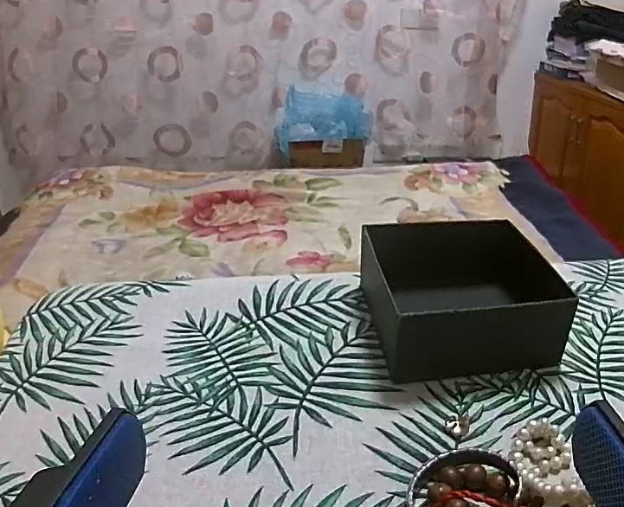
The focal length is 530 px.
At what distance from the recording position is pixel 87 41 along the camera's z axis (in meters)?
1.923

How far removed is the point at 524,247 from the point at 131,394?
31.3 cm

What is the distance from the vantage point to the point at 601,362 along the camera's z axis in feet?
1.137

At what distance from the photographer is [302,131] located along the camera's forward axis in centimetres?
210.2

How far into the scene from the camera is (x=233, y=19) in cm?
198.2

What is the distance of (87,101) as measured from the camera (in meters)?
2.031

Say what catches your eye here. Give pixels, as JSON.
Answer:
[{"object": "red-corded wooden bead bracelet", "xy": [468, 497]}]

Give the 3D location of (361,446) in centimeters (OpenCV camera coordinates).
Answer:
(2.7, 11.2, 29.5)

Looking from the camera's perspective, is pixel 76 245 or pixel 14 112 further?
pixel 14 112

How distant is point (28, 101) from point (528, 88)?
2.226 meters

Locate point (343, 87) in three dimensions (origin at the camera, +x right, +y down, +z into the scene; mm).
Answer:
(123, -697, 2167)

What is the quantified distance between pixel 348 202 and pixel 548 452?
1115 millimetres

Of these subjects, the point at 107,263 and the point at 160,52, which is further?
the point at 160,52

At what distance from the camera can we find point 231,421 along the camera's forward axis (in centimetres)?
31.4

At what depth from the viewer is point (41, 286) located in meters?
0.907

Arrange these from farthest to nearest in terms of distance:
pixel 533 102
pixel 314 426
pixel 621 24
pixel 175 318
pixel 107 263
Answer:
1. pixel 533 102
2. pixel 621 24
3. pixel 107 263
4. pixel 175 318
5. pixel 314 426

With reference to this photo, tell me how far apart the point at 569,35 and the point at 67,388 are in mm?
2324

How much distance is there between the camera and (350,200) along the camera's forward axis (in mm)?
1357
